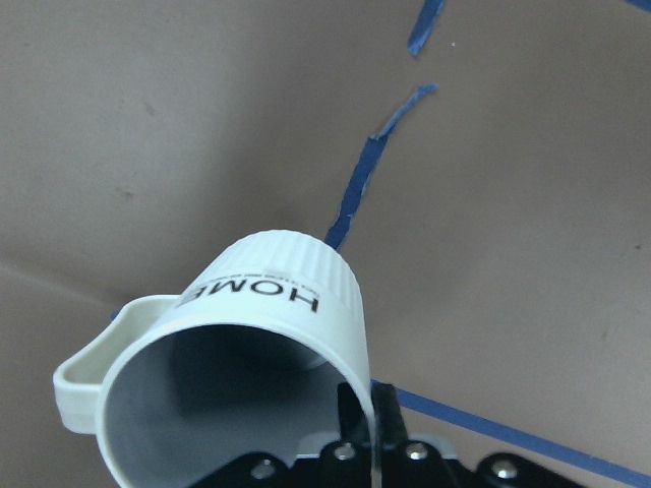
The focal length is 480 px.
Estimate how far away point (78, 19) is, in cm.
22.3
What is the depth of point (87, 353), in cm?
16.6
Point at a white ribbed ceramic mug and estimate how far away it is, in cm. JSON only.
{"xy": [211, 409], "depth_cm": 18.6}
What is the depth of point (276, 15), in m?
0.224
